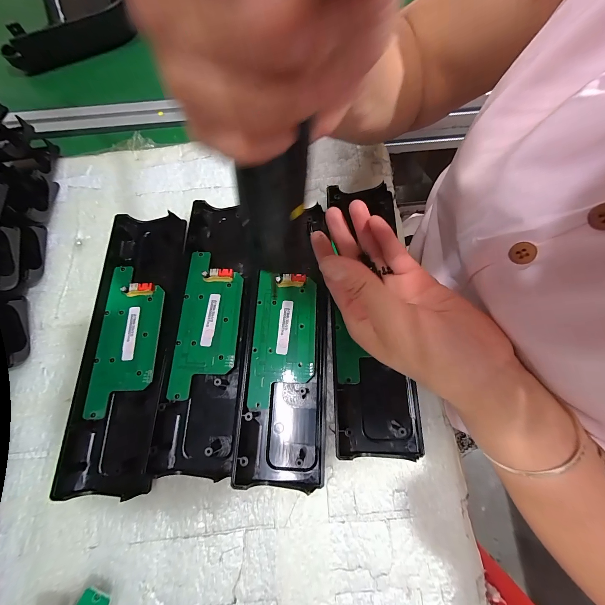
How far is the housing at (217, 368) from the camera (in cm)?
25.3
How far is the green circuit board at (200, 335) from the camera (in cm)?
25.1
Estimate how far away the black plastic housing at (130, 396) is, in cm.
25.1
